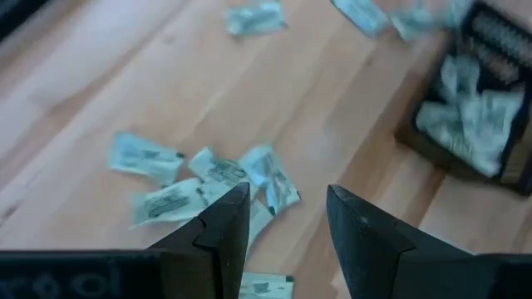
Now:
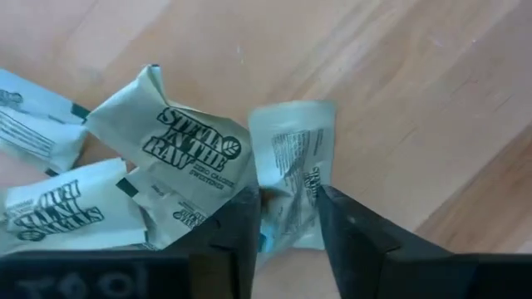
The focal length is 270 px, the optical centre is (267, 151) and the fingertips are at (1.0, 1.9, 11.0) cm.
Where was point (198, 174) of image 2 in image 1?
[227, 184]
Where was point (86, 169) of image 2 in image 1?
[181, 183]
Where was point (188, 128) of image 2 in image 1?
[223, 165]
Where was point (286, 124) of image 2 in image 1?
[255, 158]
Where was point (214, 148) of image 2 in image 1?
[234, 173]
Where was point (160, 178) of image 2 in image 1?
[212, 186]
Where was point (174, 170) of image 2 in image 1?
[217, 182]
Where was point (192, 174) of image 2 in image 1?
[225, 184]
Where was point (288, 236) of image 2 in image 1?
[281, 201]
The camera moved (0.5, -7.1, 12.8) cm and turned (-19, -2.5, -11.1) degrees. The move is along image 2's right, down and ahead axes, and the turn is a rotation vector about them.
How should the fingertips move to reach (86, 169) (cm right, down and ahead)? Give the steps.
Match in image 1: (181, 183)
Lens distortion: small
Corrected for the turn = (181, 183) rotated by (19, 2.5, 11.1) degrees = (196, 77)
Disparity in x = 196 − 86 = 110 px
Pixels from centre = 196 − 267 = -71 px
Depth = (focal length × move right − pixels from centre × move ahead) ÷ disparity = (270 × 0.5 − (-71) × 12.8) ÷ 110 = (135 − (-908.8)) ÷ 110 = 1043.8 ÷ 110 = 9.5 cm
Right of the camera = (x − centre x) × depth ÷ focal length = (86 − 267) × 9.5 ÷ 270 = -6.4 cm
Down from the camera = (y − centre y) × depth ÷ focal length = (169 − 151) × 9.5 ÷ 270 = 0.6 cm
From the fingertips = (right, down, depth) − fingertips = (-6.4, 0.6, 9.5) − (1.0, 1.9, 11.0) = (-7.4, -1.3, -1.5) cm
Between the fingers? no
